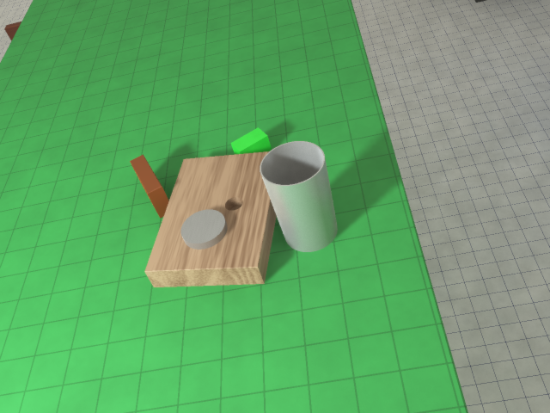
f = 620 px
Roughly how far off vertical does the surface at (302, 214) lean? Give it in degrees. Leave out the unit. 2
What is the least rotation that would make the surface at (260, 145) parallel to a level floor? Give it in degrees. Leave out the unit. 89
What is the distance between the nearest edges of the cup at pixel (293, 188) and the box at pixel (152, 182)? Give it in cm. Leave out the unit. 16
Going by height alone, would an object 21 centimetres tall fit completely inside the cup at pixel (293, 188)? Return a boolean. false
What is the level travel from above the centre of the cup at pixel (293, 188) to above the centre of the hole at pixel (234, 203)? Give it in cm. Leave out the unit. 9
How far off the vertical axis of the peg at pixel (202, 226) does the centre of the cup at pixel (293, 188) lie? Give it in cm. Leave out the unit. 12
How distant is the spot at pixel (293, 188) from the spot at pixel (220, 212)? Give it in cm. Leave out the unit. 13
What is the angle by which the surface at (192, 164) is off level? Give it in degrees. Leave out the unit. 0
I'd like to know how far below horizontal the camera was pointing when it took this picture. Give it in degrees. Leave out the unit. 43
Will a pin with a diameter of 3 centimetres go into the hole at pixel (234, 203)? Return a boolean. false
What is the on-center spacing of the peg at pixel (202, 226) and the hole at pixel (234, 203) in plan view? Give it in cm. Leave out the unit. 5
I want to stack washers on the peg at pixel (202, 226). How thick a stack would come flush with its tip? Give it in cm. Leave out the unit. 1
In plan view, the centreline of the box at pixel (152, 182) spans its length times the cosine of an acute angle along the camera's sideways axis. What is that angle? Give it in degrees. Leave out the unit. 63
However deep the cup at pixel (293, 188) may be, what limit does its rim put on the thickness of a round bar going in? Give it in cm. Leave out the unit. 7
